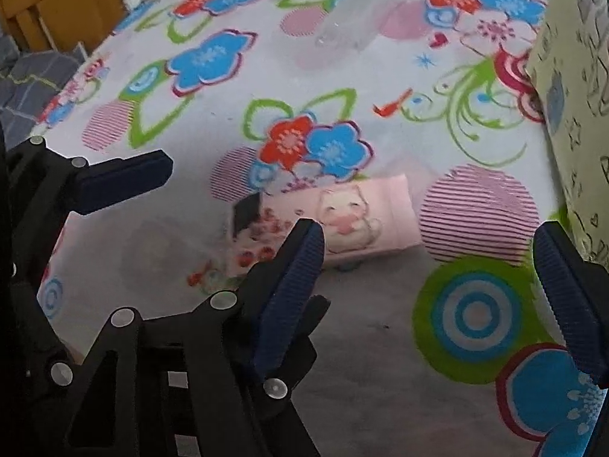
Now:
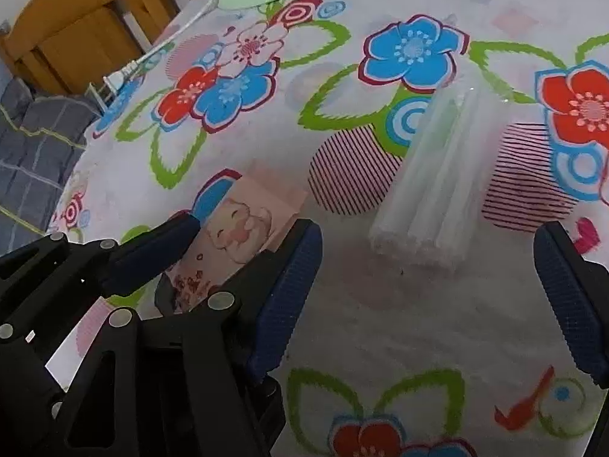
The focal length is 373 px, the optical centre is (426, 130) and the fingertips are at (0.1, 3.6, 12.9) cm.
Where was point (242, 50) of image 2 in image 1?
out of view
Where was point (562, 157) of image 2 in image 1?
[432, 13]
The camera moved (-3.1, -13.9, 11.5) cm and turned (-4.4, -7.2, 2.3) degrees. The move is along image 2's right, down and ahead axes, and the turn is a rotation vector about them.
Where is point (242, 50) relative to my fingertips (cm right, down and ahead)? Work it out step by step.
Match in image 1: out of view, so can't triangulate
Depth by eye ≈ 28.8 cm
Right of the camera ≈ -15.9 cm
Down from the camera ≈ -7.0 cm
From the fingertips = (right, down, depth) − fingertips = (-15.9, -7.0, 28.8) − (0.1, 3.6, 12.9) = (-16.0, -10.6, 15.9) cm
Between the fingers? no
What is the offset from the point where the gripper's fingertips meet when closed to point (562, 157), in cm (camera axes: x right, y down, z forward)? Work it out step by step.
Match in image 1: (432, 13)
Lens distortion: small
With the camera's turn undone = (432, 13) rotated by (4.4, 7.2, -2.3) degrees = (475, -22)
Disparity in y = -22 − 157 = -179 px
Pixels from centre = -22 − 130 = -152 px
Depth = (focal length × move down − pixels from centre × move ahead) ÷ disparity = (373 × (-13.9) − (-152) × 11.5) ÷ (-179) = (-5184.7 − (-1748)) ÷ (-179) = -3436.7 ÷ (-179) = 19.2 cm
Right of the camera ≈ 7.4 cm
Down from the camera ≈ 1.4 cm
From the fingertips = (right, down, depth) − fingertips = (7.4, 1.4, 19.2) − (0.1, 3.6, 12.9) = (7.3, -2.2, 6.3) cm
Between the fingers? no
